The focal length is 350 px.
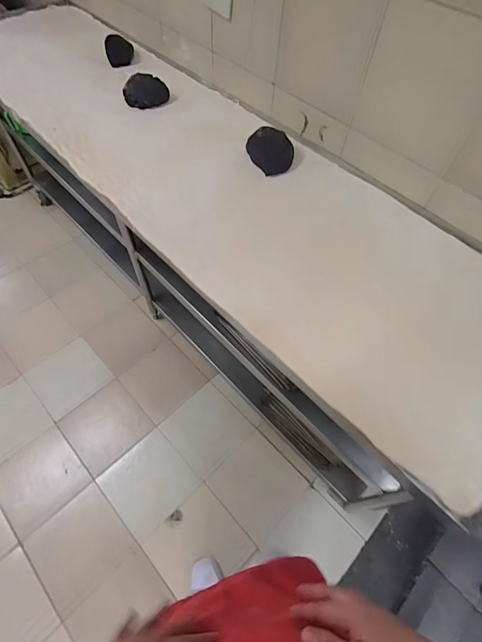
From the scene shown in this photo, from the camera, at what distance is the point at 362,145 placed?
1016mm

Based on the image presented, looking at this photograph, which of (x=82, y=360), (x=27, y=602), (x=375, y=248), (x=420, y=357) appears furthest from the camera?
(x=82, y=360)

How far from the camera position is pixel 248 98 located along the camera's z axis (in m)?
1.235

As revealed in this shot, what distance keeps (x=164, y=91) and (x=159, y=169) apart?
1.357 ft

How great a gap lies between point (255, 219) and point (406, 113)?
46.2 centimetres

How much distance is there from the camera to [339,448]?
1.020m

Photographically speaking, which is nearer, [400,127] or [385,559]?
[400,127]

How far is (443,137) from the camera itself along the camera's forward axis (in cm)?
85.1

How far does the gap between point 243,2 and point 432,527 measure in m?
1.912

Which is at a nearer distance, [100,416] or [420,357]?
[420,357]

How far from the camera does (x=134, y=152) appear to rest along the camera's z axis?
3.742 ft

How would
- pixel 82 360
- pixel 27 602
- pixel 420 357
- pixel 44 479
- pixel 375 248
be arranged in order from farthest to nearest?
pixel 82 360 > pixel 44 479 > pixel 27 602 > pixel 375 248 > pixel 420 357

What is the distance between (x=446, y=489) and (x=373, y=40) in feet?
3.317

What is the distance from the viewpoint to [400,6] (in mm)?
770

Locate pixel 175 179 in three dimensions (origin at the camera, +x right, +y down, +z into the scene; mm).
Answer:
(-191, -411, 1008)

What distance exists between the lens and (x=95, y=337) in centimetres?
167.2

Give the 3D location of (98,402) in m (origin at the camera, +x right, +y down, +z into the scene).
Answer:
(-0.630, 0.362, 1.532)

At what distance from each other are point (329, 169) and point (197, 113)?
1.916 ft

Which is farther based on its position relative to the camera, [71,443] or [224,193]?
[71,443]

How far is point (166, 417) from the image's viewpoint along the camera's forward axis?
1495 mm

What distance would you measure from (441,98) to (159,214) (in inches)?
29.11

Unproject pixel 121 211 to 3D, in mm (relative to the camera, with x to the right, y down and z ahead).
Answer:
(-321, -297, 936)

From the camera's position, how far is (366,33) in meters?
0.850
